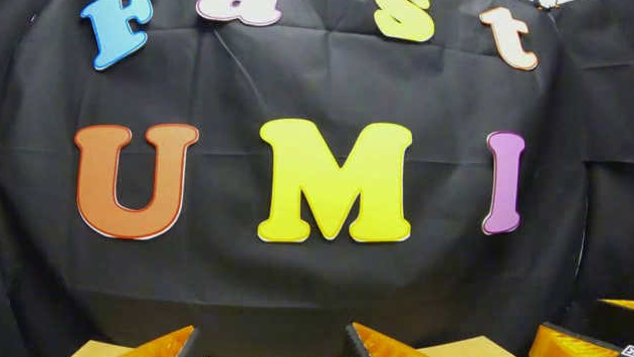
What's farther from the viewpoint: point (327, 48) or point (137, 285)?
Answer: point (327, 48)
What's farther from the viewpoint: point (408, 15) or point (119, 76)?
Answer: point (408, 15)
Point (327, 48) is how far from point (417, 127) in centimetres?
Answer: approximately 31.6 cm
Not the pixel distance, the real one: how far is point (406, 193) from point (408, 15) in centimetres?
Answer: approximately 58.9 cm
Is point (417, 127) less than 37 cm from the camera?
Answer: no
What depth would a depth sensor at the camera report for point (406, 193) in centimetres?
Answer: approximately 73.1 cm
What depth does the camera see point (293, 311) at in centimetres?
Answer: approximately 67.9 cm
